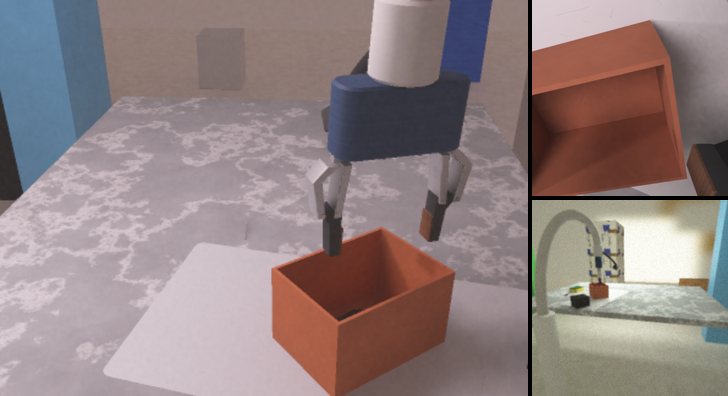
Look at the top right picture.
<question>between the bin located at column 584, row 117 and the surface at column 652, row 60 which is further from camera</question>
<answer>bin located at column 584, row 117</answer>
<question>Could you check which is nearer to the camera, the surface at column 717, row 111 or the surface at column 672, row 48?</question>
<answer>surface at column 672, row 48</answer>
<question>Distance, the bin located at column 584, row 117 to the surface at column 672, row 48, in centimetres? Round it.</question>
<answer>11</answer>
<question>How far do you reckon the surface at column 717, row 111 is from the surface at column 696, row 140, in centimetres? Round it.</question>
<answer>5</answer>
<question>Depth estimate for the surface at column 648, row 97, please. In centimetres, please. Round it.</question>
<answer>21</answer>
